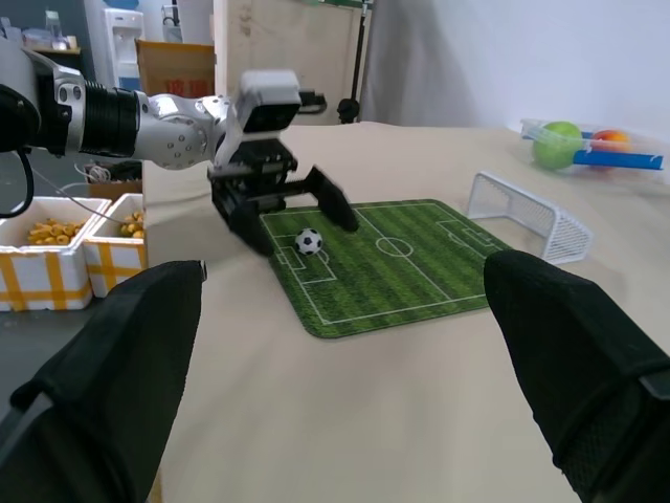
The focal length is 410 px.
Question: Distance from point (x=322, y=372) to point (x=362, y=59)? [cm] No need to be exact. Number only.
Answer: 112

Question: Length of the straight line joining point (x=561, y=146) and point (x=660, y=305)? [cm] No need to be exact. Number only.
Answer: 37

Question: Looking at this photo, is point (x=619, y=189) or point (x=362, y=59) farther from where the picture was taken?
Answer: point (x=362, y=59)

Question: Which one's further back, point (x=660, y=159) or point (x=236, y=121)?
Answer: point (x=660, y=159)

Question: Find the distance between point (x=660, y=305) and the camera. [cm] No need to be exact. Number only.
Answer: 33

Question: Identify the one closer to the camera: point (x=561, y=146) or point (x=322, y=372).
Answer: point (x=322, y=372)

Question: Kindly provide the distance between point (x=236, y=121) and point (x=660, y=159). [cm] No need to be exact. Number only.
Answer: 66

